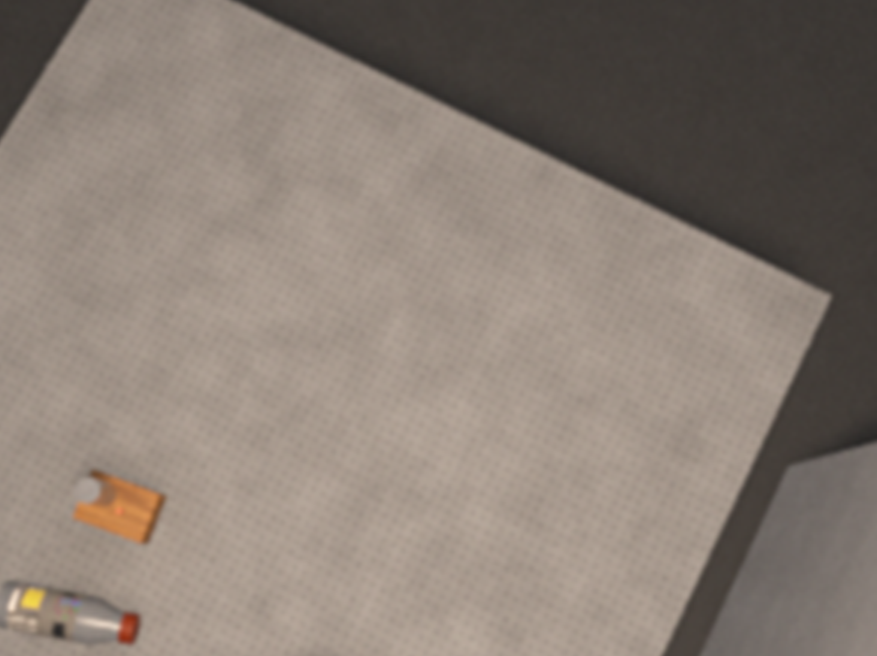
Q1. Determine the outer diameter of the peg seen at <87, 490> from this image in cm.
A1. 2.4

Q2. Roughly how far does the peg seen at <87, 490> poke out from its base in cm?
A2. 6.2

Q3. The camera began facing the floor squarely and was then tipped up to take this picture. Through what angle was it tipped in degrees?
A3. 12

